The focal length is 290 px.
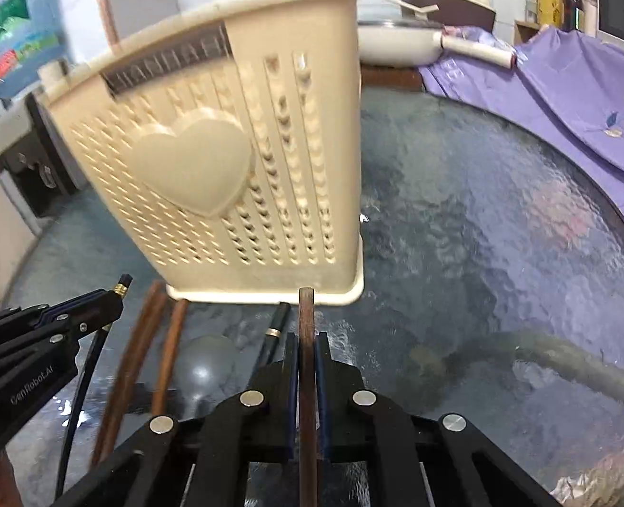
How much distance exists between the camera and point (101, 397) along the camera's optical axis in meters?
0.136

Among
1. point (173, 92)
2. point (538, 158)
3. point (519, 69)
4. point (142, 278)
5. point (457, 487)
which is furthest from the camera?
point (519, 69)

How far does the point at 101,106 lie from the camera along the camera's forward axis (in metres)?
0.066

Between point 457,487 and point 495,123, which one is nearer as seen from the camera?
point 457,487

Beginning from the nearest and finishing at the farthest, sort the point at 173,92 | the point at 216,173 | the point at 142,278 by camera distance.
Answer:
the point at 173,92 → the point at 216,173 → the point at 142,278

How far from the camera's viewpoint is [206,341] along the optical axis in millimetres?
161

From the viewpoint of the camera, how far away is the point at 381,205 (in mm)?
229

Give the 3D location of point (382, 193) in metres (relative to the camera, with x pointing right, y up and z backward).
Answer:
(0.060, 0.051, -0.240)

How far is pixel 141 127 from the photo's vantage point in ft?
0.240

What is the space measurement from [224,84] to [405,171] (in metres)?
0.229

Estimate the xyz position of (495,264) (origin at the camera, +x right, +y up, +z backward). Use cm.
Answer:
(12.7, -0.6, -17.5)

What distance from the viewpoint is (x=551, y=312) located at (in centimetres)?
14.2

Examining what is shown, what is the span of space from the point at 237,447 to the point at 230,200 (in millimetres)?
76

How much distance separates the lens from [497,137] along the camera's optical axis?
12.05 inches

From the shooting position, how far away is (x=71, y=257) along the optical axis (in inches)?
9.60

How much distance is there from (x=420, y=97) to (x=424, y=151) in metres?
0.209

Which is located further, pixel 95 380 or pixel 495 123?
pixel 495 123

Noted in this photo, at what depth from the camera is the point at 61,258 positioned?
24.7cm

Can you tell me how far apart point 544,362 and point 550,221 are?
0.466 ft

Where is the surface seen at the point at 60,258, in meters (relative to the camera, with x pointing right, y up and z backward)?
(-0.291, -0.003, -0.246)

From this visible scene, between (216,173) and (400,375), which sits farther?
(400,375)

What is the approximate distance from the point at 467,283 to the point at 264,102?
0.160m

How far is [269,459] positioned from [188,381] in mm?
101
